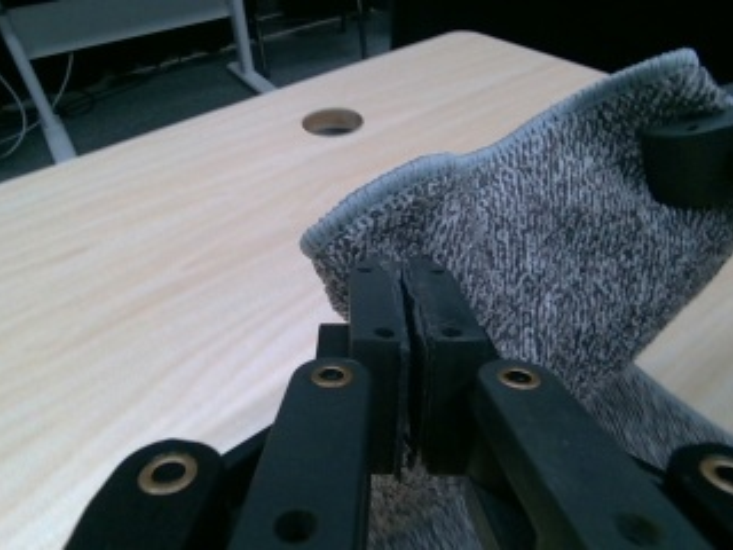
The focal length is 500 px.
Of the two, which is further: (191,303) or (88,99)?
(88,99)

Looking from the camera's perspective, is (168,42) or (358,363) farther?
(168,42)

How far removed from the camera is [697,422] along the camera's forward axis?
0.20 m

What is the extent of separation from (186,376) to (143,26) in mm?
1807

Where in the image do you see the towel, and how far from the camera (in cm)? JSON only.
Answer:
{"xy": [544, 241], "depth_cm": 13.6}

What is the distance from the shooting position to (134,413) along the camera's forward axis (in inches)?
8.35

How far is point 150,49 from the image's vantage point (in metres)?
2.04

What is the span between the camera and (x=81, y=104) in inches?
73.30

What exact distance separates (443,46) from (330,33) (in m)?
2.26

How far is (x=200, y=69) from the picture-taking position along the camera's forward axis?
82.54 inches

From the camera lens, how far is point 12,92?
61.92 inches

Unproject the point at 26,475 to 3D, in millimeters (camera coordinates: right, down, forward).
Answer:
(-135, 80, 192)

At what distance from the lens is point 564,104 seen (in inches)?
5.60

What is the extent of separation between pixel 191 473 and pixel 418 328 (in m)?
0.04

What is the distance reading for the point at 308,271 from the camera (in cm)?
27.6

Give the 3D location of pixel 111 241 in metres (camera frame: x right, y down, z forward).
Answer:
(-0.155, -0.020, 0.297)

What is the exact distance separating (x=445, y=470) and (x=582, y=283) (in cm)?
7.8

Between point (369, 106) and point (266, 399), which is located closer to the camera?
point (266, 399)
